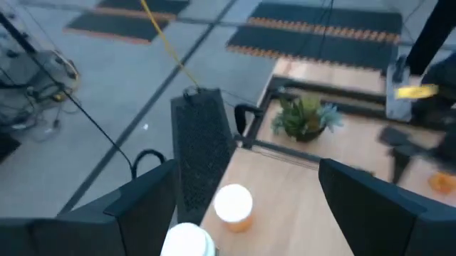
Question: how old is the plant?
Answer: Can't tell from a photo.

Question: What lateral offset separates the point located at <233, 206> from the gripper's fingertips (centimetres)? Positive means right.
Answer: -0.7

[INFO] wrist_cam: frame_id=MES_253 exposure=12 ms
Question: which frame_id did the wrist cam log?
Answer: The logged frame_id is MES_253.

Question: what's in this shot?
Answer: A tilted wrist-camera view of a wooden table with a green plant and white-topped round items on it, dark gripper fingers in the foreground, and a grey floor with dark mats and cables behind.

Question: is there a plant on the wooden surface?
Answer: Yes, there is.

